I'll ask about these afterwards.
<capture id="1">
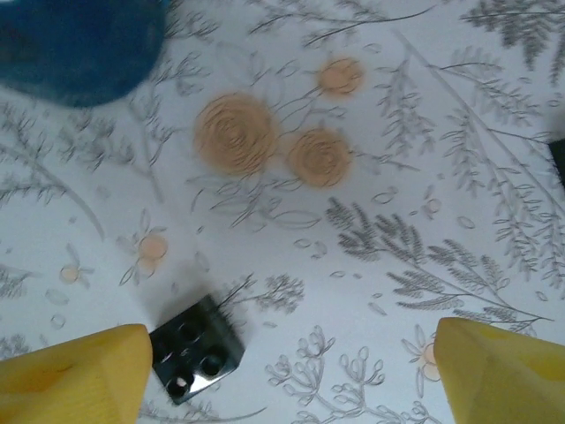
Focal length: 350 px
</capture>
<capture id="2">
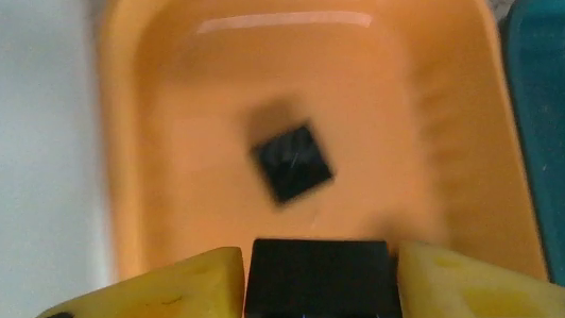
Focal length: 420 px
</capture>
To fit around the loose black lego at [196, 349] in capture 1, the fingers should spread 3.6 centimeters.
